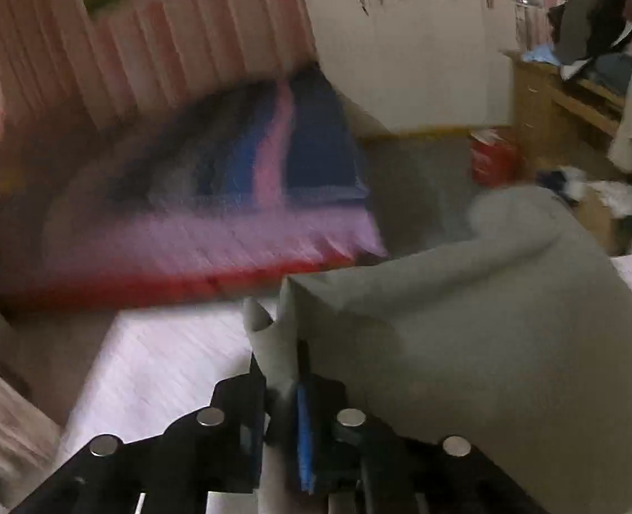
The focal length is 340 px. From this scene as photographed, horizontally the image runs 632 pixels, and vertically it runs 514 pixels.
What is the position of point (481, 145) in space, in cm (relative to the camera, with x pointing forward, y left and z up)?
(163.1, -90.4, 59.7)

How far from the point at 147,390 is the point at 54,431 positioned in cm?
109.4

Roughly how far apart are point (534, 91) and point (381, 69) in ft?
3.372

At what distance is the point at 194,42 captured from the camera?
2.296m

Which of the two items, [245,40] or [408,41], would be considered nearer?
[408,41]

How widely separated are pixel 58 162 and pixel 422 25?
2.647 m

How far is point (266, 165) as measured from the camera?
3.453ft

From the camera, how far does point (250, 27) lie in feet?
7.410

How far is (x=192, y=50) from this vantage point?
2.340 metres

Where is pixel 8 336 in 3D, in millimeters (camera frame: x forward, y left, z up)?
(1319, 1721, -446)

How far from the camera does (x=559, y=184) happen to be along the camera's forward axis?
1.162m

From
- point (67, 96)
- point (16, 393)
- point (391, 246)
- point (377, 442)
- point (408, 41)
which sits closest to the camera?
point (377, 442)

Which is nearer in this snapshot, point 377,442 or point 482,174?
point 377,442

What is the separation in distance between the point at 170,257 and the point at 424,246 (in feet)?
3.366

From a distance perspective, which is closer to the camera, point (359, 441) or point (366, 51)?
point (359, 441)

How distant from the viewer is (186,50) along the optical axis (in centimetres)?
233.1

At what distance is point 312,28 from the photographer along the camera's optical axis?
1.850 metres

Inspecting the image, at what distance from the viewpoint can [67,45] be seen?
6.798 ft

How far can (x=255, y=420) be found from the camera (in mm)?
81

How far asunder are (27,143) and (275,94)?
1946 millimetres

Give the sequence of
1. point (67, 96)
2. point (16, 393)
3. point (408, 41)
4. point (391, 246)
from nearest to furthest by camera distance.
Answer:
point (16, 393), point (391, 246), point (408, 41), point (67, 96)

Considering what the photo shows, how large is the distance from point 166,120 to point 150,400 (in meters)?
2.166

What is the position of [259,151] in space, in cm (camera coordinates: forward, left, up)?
(113.5, 18.8, 36.3)
